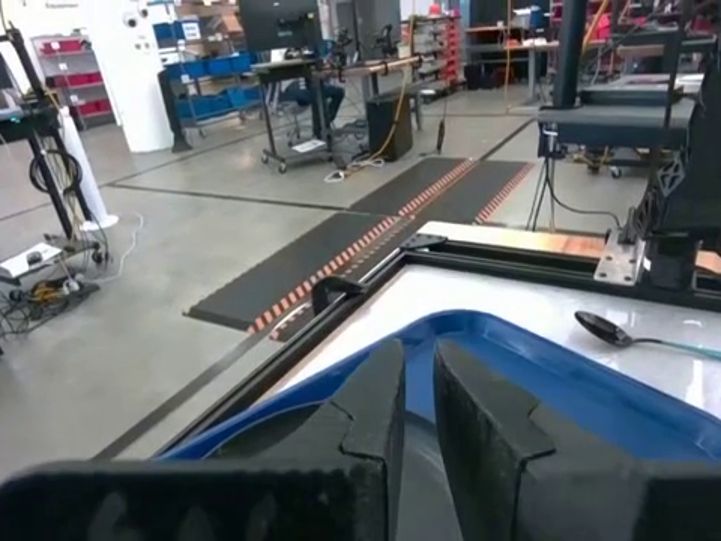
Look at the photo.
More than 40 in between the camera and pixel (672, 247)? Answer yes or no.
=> No.
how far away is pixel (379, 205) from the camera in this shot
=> Approximately 3.592 m.
